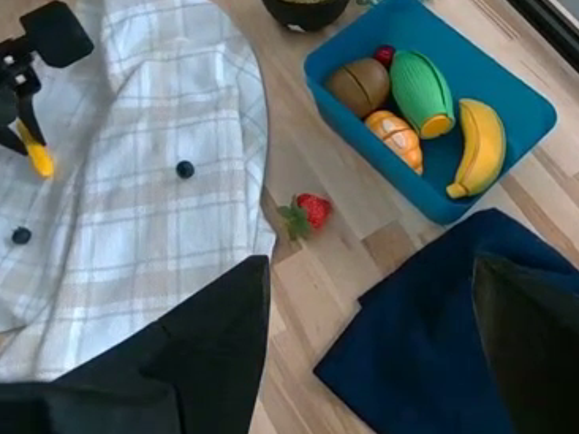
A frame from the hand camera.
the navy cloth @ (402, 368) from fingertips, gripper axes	right: 44 mm, down: 210 mm, forward: 222 mm
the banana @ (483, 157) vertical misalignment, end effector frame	down: 72 mm
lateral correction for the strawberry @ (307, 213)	left
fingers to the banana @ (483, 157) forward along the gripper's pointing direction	318 mm
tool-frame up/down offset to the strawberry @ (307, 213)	down: 111 mm
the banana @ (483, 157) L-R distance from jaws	right: 117 mm
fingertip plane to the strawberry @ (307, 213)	290 mm
